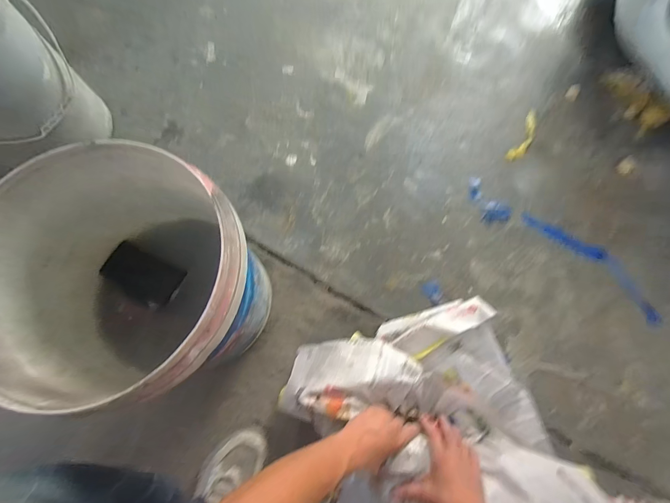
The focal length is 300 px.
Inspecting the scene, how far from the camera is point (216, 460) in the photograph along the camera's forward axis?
1.816ft

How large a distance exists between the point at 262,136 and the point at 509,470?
857 millimetres

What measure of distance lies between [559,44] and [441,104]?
459mm

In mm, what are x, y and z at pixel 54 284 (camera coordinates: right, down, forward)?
(-404, 47, 438)

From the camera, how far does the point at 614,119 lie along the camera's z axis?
0.84 metres

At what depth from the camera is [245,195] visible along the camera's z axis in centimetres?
74.1

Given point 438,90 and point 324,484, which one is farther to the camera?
point 438,90

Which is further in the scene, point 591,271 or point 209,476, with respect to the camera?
point 591,271

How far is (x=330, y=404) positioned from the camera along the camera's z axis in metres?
0.54

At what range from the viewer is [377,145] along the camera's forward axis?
795mm

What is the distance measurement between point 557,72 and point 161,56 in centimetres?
114.1

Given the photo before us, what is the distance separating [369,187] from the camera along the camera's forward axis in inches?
29.74

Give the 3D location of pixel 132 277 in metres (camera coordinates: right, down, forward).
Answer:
(-0.350, 0.046, 0.526)

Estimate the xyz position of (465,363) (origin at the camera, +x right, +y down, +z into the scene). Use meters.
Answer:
(0.260, 0.225, 0.609)

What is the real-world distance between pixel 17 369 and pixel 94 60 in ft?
2.83

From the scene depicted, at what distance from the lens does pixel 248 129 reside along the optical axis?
0.79 m

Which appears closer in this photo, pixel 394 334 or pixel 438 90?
pixel 394 334

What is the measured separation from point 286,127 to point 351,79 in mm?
241

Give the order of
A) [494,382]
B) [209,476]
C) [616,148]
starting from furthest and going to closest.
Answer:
1. [616,148]
2. [494,382]
3. [209,476]

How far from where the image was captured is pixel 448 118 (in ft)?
2.72

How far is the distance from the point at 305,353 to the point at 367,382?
16.1cm

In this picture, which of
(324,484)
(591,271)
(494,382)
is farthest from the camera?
(591,271)

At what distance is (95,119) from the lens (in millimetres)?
678
